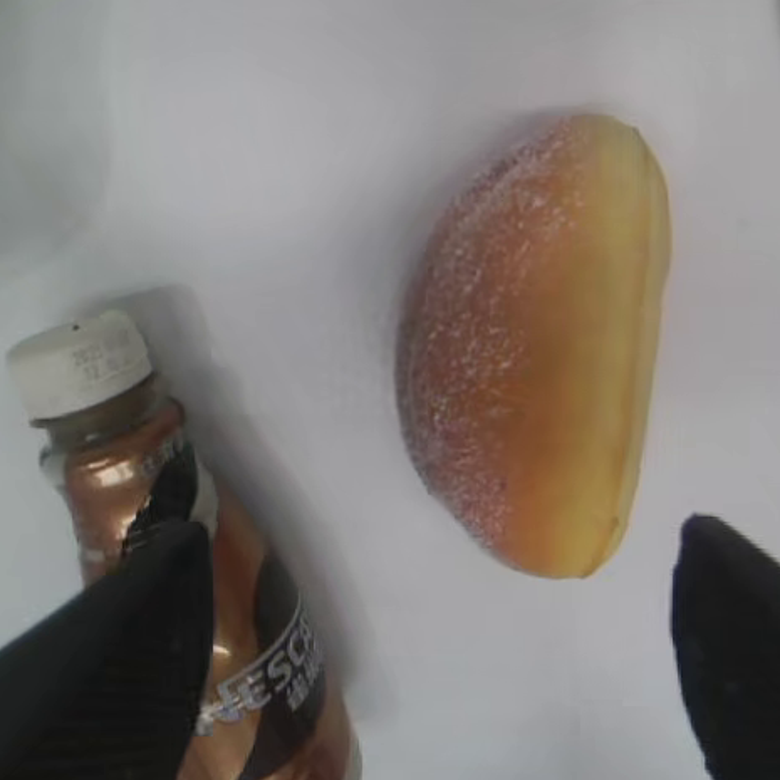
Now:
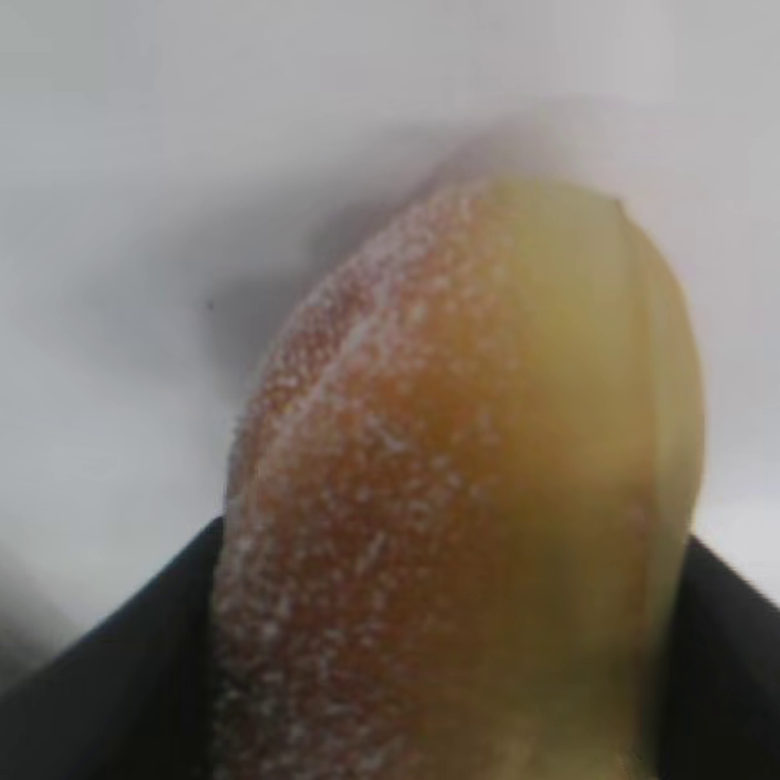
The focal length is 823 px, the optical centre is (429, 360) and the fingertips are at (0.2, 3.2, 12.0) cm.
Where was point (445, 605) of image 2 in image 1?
[554, 276]
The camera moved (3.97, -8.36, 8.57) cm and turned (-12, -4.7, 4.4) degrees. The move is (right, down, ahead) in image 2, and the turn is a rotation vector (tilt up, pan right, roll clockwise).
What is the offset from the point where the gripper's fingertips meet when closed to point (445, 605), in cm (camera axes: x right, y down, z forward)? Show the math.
Same point in image 1: (554, 276)
Lens distortion: small
With the camera's turn undone = (554, 276) rotated by (12, 4.7, -4.4) degrees = (618, 80)
Parallax in y = 80 − 605 = -525 px
Pixels from centre = 80 − 360 = -280 px
Depth = (focal length × move down − pixels from centre × move ahead) / parallax = (823 × (-8.36) − (-280) × 8.57) / (-525) = (-6880.28 − (-2399.6)) / (-525) = -4480.68 / (-525) = 8.5 cm
Right of the camera = (x − centre x) × depth / focal length = (445 − 429) × 8.5 / 823 = 0.2 cm
Down from the camera = (y − centre y) × depth / focal length = (605 − 360) × 8.5 / 823 = 2.5 cm
From the fingertips = (right, down, depth) − fingertips = (0.2, 2.5, 8.5) − (0.2, 3.2, 12.0) = (0.0, -0.7, -3.5) cm
Between the fingers? no
